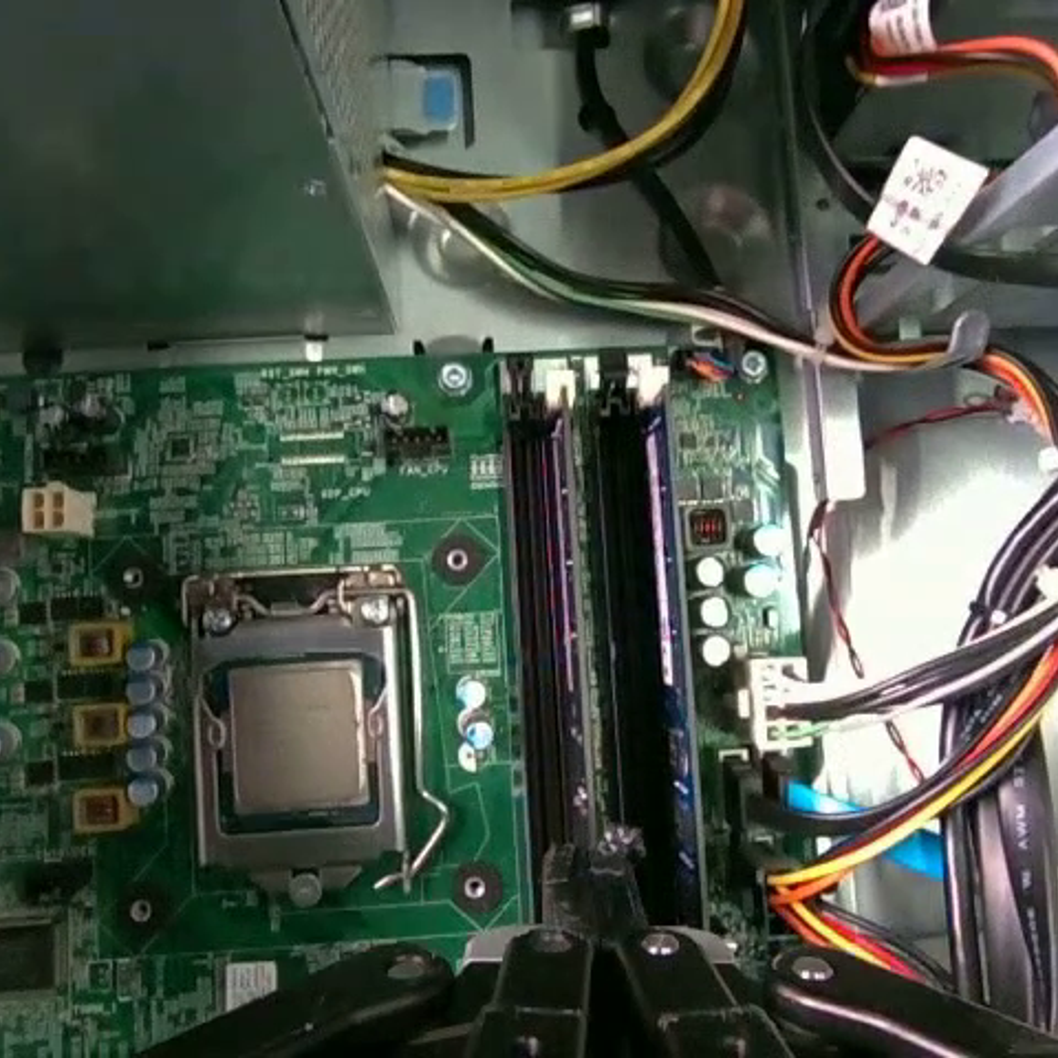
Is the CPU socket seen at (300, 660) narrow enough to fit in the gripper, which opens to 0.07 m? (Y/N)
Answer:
Y
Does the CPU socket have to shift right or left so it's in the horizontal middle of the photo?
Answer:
right
